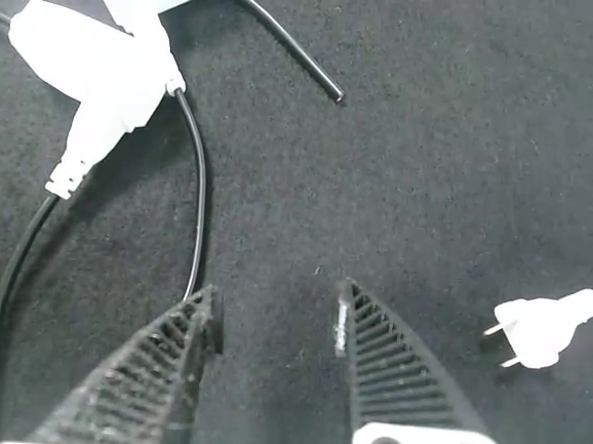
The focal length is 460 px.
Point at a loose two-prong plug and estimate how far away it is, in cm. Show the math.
Position in the image: (542, 327)
Opposite edges: (536, 298), (546, 366)
Span in pixels = √((546 - 536)² + (366 - 298)²) = 69 px
Actual span ≈ 2.3 cm
Distance = focal length · actual span / span in pixels = 460 · 2.3 / 69 = 15.3 cm
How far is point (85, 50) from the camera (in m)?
0.156
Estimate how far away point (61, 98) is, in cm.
17.7
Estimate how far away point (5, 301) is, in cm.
15.7
